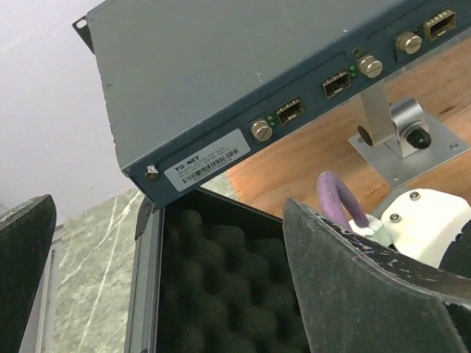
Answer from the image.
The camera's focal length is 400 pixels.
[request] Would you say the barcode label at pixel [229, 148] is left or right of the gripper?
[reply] right
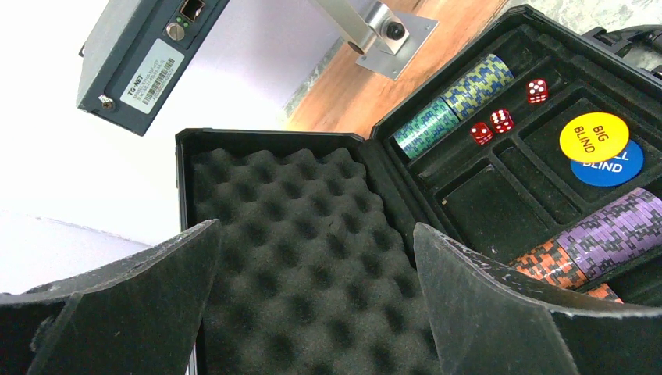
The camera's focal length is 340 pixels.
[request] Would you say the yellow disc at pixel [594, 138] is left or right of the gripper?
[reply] right
